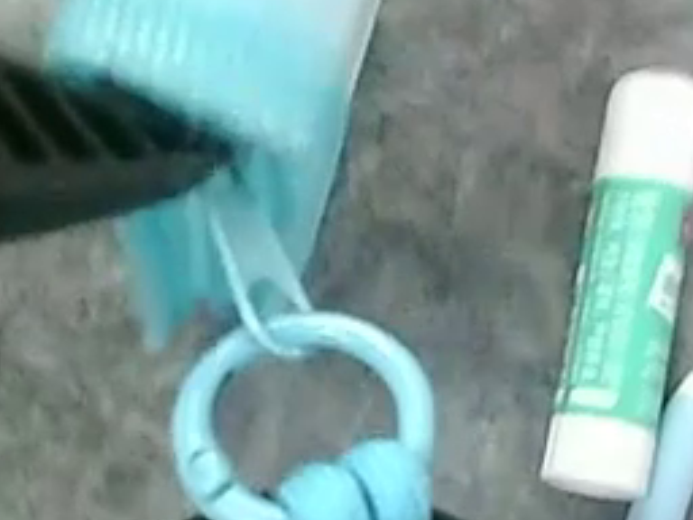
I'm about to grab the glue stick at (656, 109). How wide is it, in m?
It measures about 0.02 m.

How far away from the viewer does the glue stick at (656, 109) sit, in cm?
The glue stick at (656, 109) sits about 24 cm away.

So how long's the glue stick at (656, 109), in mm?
I'd guess 83 mm.

